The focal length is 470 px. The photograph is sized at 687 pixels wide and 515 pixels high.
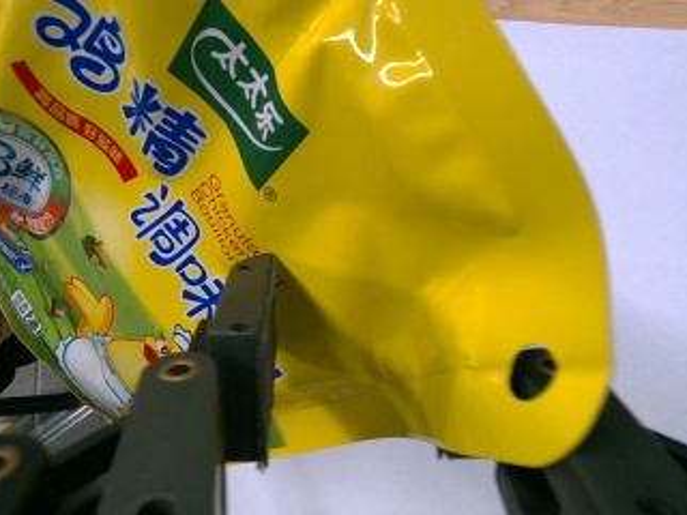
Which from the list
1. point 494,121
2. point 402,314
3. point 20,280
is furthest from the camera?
point 20,280

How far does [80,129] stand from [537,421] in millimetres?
120

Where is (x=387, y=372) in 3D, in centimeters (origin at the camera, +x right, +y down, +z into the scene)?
(0.8, 2.3, 9.3)

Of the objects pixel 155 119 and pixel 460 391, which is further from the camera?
pixel 155 119

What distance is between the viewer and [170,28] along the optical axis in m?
0.089

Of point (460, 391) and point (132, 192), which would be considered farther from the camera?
point (132, 192)

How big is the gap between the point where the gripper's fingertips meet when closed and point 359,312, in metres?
0.020

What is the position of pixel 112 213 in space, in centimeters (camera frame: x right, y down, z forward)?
(-6.4, -1.2, 12.5)

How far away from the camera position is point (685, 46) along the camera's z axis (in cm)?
35.9

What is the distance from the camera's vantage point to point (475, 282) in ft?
0.254

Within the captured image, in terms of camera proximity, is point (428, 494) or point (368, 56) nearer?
point (368, 56)

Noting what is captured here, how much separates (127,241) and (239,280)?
0.055 metres

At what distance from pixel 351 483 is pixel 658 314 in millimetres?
166

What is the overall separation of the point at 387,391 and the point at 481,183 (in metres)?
0.047

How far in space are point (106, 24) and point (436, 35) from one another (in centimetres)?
6.9

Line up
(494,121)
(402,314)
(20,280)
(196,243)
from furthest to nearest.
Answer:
(20,280) → (196,243) → (402,314) → (494,121)

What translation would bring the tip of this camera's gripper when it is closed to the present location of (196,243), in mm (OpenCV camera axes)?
(-35, -10, 5)

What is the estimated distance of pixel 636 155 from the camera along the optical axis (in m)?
0.304

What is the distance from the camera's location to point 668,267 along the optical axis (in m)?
0.247

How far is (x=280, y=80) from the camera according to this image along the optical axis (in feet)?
0.278

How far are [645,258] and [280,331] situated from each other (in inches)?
8.77

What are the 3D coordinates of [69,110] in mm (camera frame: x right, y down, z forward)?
(-73, -39, 118)

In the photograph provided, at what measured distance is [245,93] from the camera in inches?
3.52

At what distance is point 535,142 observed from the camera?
0.213 feet

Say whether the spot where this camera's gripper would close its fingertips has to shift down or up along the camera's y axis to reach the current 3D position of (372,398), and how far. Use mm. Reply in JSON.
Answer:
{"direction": "down", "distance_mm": 23}

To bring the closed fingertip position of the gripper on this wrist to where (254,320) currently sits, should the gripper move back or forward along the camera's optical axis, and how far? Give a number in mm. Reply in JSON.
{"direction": "back", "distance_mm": 36}

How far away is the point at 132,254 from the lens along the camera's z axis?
12.8 centimetres
